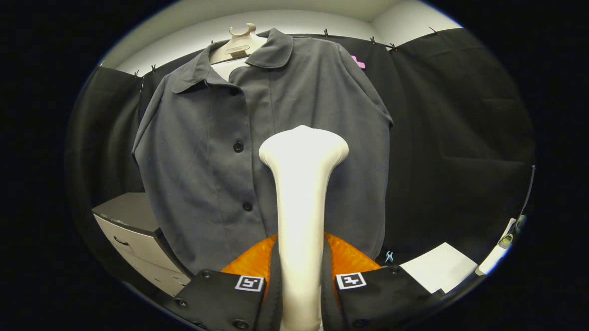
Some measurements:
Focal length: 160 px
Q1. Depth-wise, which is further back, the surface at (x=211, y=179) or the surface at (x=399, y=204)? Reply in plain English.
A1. Between the surface at (x=211, y=179) and the surface at (x=399, y=204), the object deeper in the scene is the surface at (x=399, y=204).

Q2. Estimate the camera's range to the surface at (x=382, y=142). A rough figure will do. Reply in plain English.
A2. In camera coordinates, the surface at (x=382, y=142) has a depth of 20 centimeters.

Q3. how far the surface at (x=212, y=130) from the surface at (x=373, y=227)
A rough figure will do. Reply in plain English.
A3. The segment joining the surface at (x=212, y=130) and the surface at (x=373, y=227) has a length of 30 centimeters.

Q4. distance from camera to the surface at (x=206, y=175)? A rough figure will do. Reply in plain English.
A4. Measured from the camera, the surface at (x=206, y=175) is 22 centimeters away.

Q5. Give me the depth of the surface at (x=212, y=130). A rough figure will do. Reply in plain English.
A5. The depth of the surface at (x=212, y=130) is 22 centimeters.

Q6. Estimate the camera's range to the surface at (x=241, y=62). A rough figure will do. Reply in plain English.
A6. The surface at (x=241, y=62) sits 22 centimeters from the camera.

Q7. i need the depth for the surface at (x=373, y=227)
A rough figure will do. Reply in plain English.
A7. Seen from the camera, the surface at (x=373, y=227) lies at a depth of 22 centimeters.

